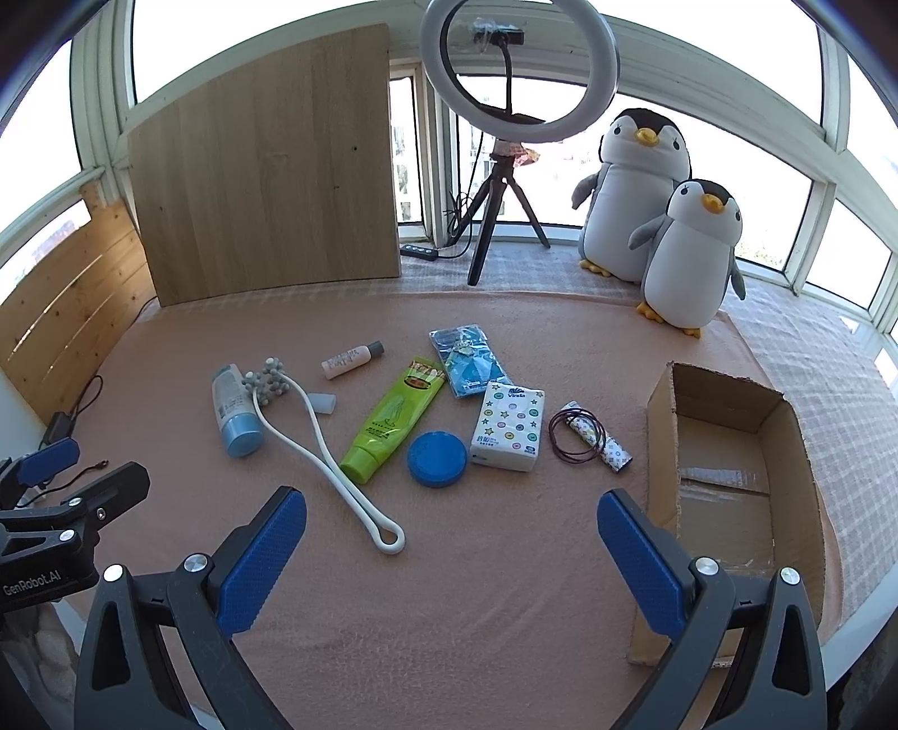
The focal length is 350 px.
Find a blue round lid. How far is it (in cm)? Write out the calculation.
Pixel: (438, 455)
Edges: (407, 459), (467, 459)
Size in pixels = 467 - 407 = 60 px
Actual size ~ 5.0 cm
Depth = focal length * actual size / size in pixels = 350 * 5.0 / 60 = 29.2 cm
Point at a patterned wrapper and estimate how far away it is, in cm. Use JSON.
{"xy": [615, 457], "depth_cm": 27.8}
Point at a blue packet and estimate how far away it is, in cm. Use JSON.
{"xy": [469, 361], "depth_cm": 36.6}
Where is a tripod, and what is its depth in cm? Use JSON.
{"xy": [500, 178], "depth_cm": 42.9}
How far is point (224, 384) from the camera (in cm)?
33.5
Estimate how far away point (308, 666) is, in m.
0.18
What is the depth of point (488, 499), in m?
0.27
